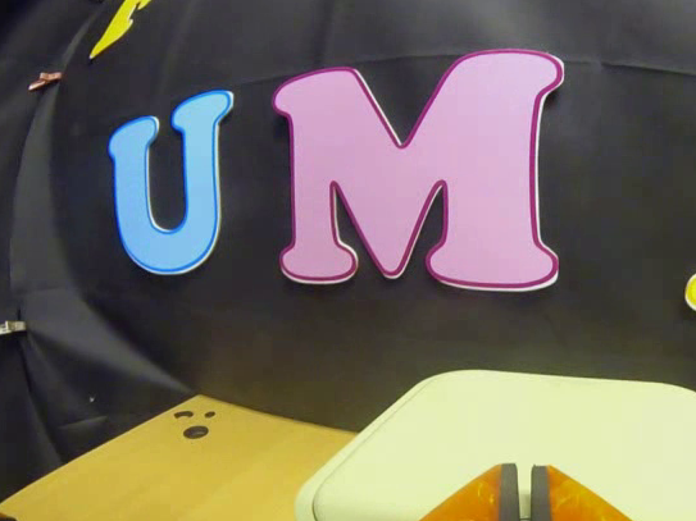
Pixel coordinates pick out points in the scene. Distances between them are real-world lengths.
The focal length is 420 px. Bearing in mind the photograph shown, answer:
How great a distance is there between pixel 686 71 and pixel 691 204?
168mm

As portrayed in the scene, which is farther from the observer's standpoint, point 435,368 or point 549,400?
point 435,368

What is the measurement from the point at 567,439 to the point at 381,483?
0.332ft

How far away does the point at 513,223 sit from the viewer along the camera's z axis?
0.402 metres

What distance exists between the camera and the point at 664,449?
0.139 m

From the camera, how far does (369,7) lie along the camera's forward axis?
42.5 centimetres

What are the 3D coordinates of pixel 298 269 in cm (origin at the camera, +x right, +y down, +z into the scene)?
(-6.7, 1.2, 54.7)

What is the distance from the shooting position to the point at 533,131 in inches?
14.53

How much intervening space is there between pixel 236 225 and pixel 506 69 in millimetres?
408

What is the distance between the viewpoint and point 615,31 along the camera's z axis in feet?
0.991

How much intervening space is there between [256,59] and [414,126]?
273mm

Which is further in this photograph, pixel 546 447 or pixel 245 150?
pixel 245 150

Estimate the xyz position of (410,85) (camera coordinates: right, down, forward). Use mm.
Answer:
(51, -219, 420)

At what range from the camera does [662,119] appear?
30.1 cm

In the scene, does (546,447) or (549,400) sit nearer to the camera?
(546,447)

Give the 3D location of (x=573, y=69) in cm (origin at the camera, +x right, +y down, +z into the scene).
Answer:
(20.2, -23.1, 33.5)

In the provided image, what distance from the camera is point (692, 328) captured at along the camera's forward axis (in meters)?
0.327

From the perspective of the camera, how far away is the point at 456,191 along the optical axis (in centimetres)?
42.3

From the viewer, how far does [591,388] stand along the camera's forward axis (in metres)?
0.227

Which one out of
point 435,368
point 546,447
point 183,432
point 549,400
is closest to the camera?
point 546,447

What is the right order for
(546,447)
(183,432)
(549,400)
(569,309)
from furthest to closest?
(183,432)
(569,309)
(549,400)
(546,447)

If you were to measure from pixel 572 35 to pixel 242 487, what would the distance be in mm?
783
